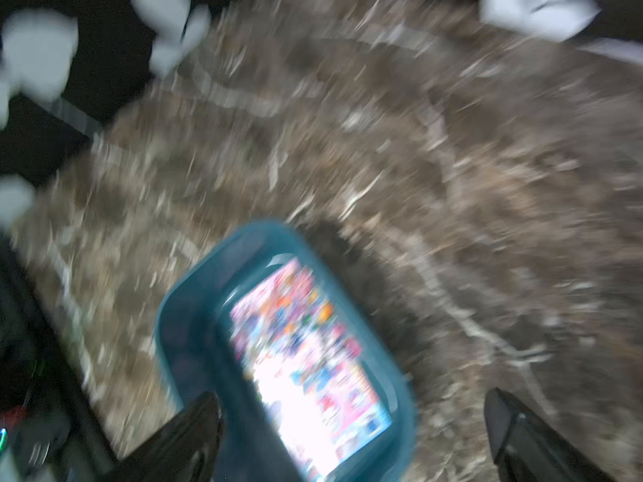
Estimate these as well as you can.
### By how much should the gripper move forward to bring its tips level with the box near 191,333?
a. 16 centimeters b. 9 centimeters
a. 16 centimeters

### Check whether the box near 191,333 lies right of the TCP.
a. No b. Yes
a. No

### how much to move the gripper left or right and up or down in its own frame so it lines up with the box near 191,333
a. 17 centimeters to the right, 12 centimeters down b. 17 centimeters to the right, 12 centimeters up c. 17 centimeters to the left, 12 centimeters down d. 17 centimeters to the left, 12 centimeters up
c. 17 centimeters to the left, 12 centimeters down

